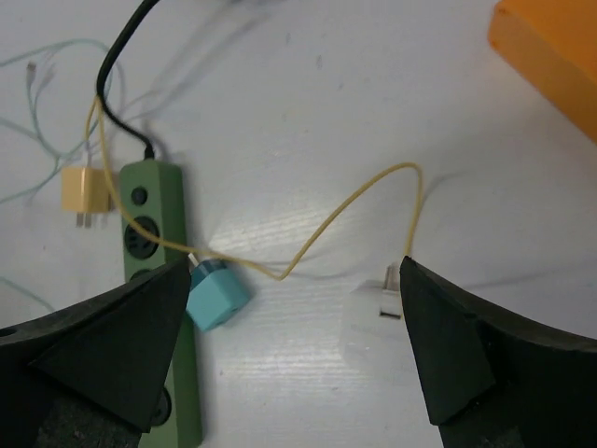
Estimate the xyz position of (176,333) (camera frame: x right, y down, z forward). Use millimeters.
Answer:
(-48, 42, 137)

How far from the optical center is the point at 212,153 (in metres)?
0.320

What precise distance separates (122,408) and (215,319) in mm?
187

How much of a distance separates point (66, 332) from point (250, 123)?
0.255 m

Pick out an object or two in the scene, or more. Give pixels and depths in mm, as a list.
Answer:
- orange box (550, 56): 199 mm

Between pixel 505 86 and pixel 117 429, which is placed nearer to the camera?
pixel 117 429

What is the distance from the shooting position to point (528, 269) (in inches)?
9.11

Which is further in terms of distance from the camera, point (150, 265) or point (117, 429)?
point (150, 265)

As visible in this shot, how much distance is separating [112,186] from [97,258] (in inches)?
2.96

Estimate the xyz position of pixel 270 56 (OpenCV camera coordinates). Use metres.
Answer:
(-0.030, -0.138, 0.305)

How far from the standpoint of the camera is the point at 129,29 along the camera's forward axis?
0.276 meters

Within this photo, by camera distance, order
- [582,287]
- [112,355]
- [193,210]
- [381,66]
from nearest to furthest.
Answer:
[112,355]
[582,287]
[381,66]
[193,210]

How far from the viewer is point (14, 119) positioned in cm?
41.8

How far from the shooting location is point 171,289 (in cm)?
13.1

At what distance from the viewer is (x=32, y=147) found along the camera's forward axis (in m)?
0.405

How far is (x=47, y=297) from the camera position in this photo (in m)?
0.385

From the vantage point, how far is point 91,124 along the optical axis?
375 millimetres

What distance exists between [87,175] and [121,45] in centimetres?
12.3
